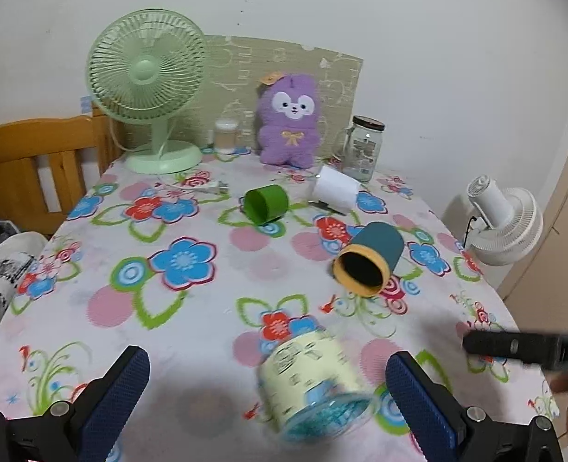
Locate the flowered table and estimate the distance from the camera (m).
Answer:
(188,309), 0.272 m

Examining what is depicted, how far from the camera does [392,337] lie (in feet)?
0.924

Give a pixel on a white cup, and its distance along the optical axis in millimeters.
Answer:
[334,188], 455 millimeters

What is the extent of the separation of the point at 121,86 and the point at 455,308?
2.016 ft

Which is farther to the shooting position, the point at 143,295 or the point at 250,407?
the point at 143,295

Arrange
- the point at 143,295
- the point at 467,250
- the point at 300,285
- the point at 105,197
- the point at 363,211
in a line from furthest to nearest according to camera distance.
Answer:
the point at 467,250 > the point at 363,211 > the point at 105,197 > the point at 300,285 > the point at 143,295

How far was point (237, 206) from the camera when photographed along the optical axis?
0.453 metres

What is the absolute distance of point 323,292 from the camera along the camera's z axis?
0.322 meters

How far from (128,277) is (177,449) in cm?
20.2

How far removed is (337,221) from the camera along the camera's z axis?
1.493 ft

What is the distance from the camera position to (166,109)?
1.467 ft

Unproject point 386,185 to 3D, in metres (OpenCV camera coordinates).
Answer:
(0.246, -0.112, 0.652)

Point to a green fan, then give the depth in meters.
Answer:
(149, 91), 0.400 meters

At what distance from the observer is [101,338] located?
21.9cm

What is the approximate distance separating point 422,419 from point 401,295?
0.948 ft

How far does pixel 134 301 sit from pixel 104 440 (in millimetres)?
234

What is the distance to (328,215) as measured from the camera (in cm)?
47.6

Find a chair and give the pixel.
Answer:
(27,171)

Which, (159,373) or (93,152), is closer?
(159,373)

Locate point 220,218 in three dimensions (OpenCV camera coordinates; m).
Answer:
(-0.093, -0.019, 0.416)

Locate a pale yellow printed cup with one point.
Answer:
(311,383)

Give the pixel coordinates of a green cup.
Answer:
(265, 203)

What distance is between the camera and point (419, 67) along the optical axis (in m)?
0.616
